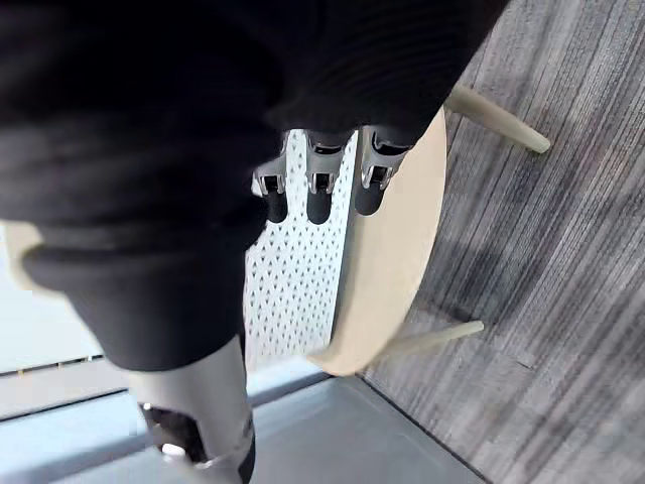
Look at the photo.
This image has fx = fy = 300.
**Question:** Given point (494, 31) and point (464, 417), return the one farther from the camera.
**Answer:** point (464, 417)

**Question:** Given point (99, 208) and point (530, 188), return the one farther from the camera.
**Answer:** point (530, 188)

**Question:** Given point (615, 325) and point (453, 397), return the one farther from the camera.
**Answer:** point (453, 397)

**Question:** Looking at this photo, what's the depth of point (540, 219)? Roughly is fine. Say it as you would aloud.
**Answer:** five hundred sixty-four millimetres

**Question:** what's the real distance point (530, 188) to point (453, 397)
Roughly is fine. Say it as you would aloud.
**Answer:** five hundred two millimetres

